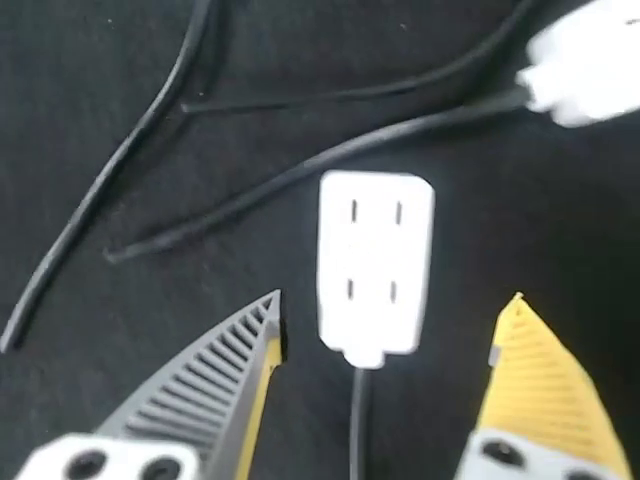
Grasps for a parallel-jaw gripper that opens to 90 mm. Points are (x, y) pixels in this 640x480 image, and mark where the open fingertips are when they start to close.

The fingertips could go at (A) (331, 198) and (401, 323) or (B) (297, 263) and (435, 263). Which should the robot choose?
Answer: B

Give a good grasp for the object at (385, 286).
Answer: [[283, 265], [450, 269]]

